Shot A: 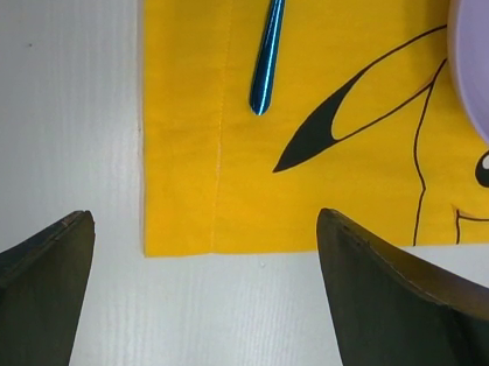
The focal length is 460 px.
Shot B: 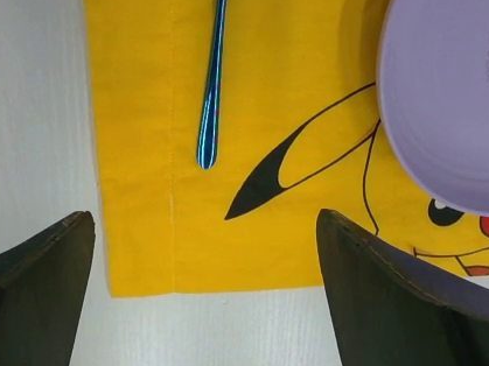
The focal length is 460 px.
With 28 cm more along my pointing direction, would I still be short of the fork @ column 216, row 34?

no

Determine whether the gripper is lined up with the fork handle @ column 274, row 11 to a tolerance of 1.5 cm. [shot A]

no

